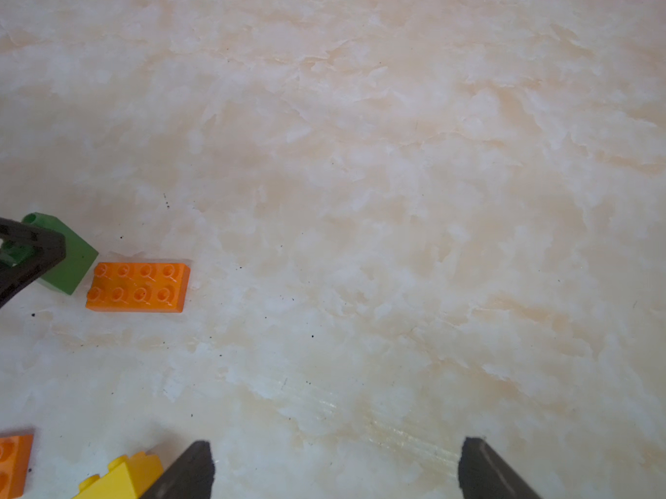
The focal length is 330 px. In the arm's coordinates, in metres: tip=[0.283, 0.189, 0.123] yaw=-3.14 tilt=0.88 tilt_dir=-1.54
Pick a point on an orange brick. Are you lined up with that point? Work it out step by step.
Orange brick: pixel (131, 287)
Spot straight below the gripper: (341, 443)
Error right in the picture ≈ -0.146 m
Error up in the picture ≈ 0.090 m
Picture right, in the arm's axes = (cos(yaw), sin(yaw)) = (cos(-3.14), sin(-3.14)) = (-1.000, -0.002)
Picture up, in the arm's axes = (-sin(yaw), cos(yaw)) = (0.002, -1.000)
Move = error right * picture right + error up * picture up = -0.146 * (-1.000, -0.002) + 0.090 * (0.002, -1.000) = (0.146, -0.090) m
Target = tip + move = (0.283, 0.189) + (0.146, -0.090) = (0.429, 0.099) m
Length of the move = sqrt(0.146^2 + (-0.090)^2) = 0.172 m
Lined up (within 0.02 m)? 0.172 >= 0.02, so no
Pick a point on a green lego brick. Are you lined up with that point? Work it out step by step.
Green lego brick: pixel (63, 279)
Spot straight below the gripper: (341, 443)
Error right in the picture ≈ -0.171 m
Error up in the picture ≈ 0.085 m
Picture right, in the arm's axes = (cos(yaw), sin(yaw)) = (cos(-3.14), sin(-3.14)) = (-1.000, -0.002)
Picture up, in the arm's axes = (-sin(yaw), cos(yaw)) = (0.002, -1.000)
Move = error right * picture right + error up * picture up = -0.171 * (-1.000, -0.002) + 0.085 * (0.002, -1.000) = (0.171, -0.085) m
Target = tip + move = (0.283, 0.189) + (0.171, -0.085) = (0.454, 0.104) m
Length of the move = sqrt(0.171^2 + (-0.085)^2) = 0.191 m
Lined up (within 0.02 m)? 0.191 >= 0.02, so no
